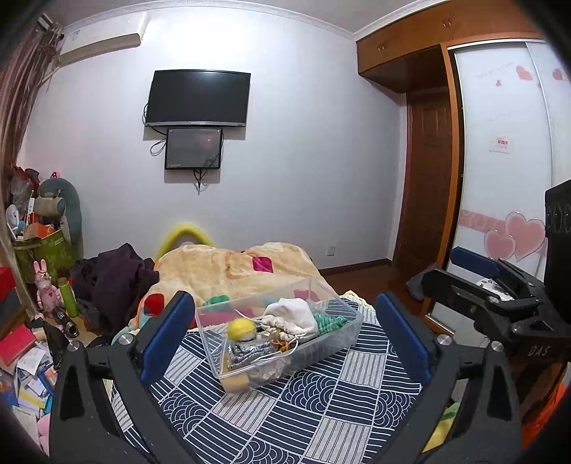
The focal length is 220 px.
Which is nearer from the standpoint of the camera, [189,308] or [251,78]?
[189,308]

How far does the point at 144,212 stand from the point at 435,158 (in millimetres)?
2599

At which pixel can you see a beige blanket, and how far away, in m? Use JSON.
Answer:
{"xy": [228, 271], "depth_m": 0.811}

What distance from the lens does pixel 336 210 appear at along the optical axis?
1.97 metres

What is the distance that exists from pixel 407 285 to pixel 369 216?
2.637 feet

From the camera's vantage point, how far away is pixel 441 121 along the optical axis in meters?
1.56

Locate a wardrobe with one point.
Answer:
[499,161]

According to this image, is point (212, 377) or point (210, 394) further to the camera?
point (212, 377)

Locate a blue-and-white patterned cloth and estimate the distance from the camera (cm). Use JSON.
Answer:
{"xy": [303, 410], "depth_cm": 23.5}

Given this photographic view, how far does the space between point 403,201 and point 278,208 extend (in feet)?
4.70

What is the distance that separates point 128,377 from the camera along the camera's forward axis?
4.6cm

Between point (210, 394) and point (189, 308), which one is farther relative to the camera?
point (210, 394)

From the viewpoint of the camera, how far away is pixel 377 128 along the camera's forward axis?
1.93 m

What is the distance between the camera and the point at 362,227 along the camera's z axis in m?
2.15

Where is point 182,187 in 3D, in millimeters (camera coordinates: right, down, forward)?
(-741, -312, 1420)

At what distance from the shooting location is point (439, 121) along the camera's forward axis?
1584 millimetres

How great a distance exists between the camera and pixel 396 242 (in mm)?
2300

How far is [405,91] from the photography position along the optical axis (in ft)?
6.01

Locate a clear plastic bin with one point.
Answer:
(342,336)

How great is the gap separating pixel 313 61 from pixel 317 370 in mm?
2119

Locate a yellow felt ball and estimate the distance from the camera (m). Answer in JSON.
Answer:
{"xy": [241, 328], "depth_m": 0.313}

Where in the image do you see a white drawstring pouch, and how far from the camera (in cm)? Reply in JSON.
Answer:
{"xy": [292, 316], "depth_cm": 33.0}

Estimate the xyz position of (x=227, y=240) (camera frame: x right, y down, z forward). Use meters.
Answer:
(-0.450, 0.069, 1.655)
